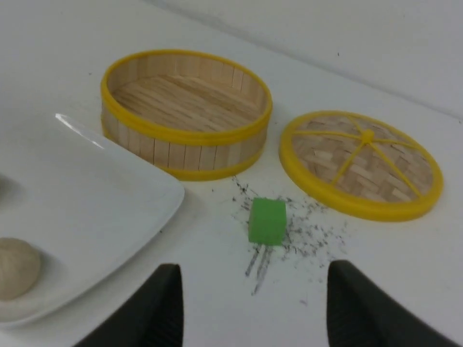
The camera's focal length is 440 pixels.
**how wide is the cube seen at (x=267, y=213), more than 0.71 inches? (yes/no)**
yes

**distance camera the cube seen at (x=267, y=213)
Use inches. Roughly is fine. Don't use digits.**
eighteen inches

